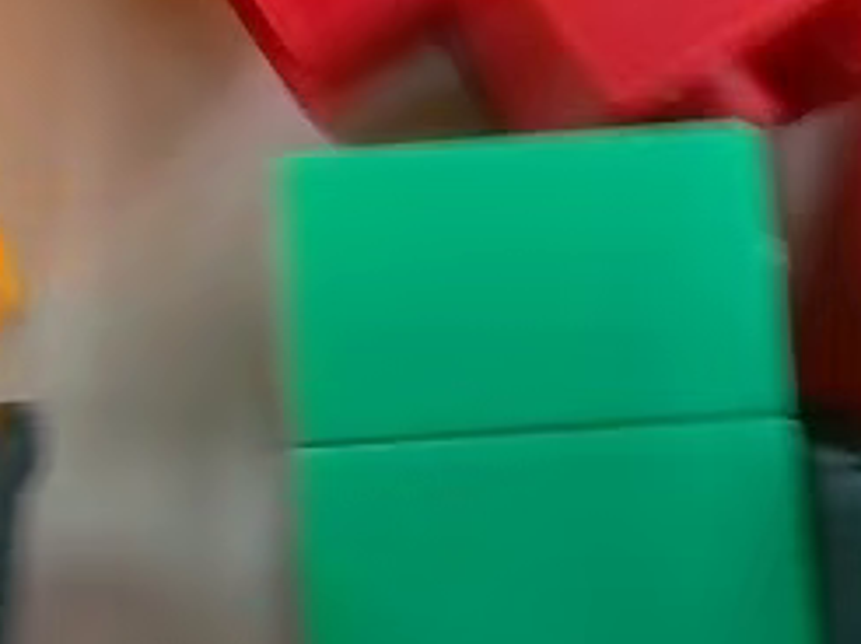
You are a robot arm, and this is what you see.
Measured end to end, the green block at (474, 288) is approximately 3.2 cm.
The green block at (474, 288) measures 1.9 cm across.
